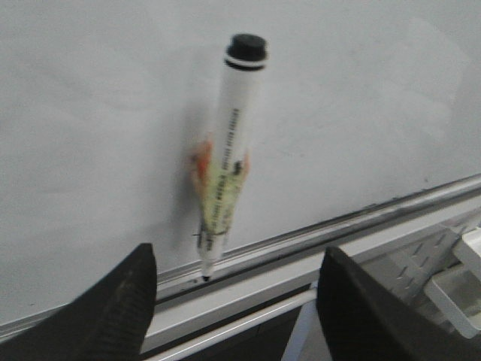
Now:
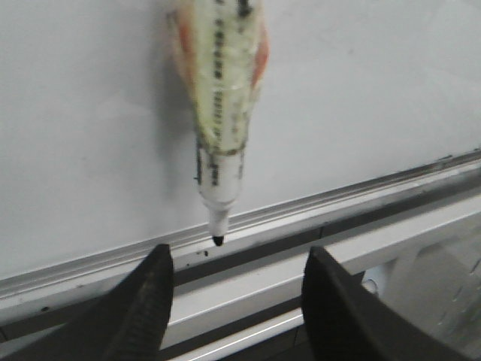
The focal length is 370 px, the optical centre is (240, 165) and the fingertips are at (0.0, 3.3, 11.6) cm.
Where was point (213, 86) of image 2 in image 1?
[215, 202]
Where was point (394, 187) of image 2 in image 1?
[331, 228]
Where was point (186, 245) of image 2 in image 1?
[182, 276]
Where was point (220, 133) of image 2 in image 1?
[216, 224]
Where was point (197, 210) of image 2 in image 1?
[193, 253]
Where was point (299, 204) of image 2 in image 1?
[262, 244]
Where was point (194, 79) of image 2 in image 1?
[204, 196]
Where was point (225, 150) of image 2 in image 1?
[217, 232]
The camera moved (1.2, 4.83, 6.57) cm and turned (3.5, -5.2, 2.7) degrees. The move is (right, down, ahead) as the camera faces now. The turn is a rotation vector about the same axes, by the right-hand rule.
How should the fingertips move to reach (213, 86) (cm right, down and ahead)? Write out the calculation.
Match in image 1: (215, 202)
Lens distortion: small
With the camera's turn undone = (215, 202) rotated by (-3.5, 5.2, -2.7) degrees = (251, 225)
Parallax in y = 225 - 86 = 139 px
Pixels from centre = 225 - 165 = 60 px
Depth = (focal length * move down - pixels from centre * move ahead) / parallax = (370 * 4.83 - 60 * 6.57) / 139 = (1787.1 - 394.2) / 139 = 1392.9 / 139 = 10.0 cm
Right of the camera = (x - centre x) * depth / focal length = (213 - 240) * 10.0 / 370 = -0.7 cm
Down from the camera = (y - centre y) * depth / focal length = (86 - 165) * 10.0 / 370 = -2.1 cm
Offset = (right, down, depth) - fingertips = (-0.7, -2.1, 10.0) - (0.0, 3.3, 11.6) = (-0.7, -5.4, -1.6) cm
Between the fingers? no
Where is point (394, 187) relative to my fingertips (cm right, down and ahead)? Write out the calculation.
Match in image 1: (331, 228)
Lens distortion: small
With the camera's turn undone = (331, 228) rotated by (-3.5, 5.2, -2.7) degrees = (372, 248)
Parallax in y = 248 - 187 = 61 px
Pixels from centre = 248 - 165 = 83 px
Depth = (focal length * move down - pixels from centre * move ahead) / parallax = (370 * 4.83 - 83 * 6.57) / 61 = (1787.1 - 545.31) / 61 = 1241.79 / 61 = 20.4 cm
Right of the camera = (x - centre x) * depth / focal length = (394 - 240) * 20.4 / 370 = 8.5 cm
Down from the camera = (y - centre y) * depth / focal length = (187 - 165) * 20.4 / 370 = 1.2 cm
Offset = (right, down, depth) - fingertips = (8.5, 1.2, 20.4) - (0.0, 3.3, 11.6) = (8.5, -2.1, 8.8) cm
Between the fingers? no
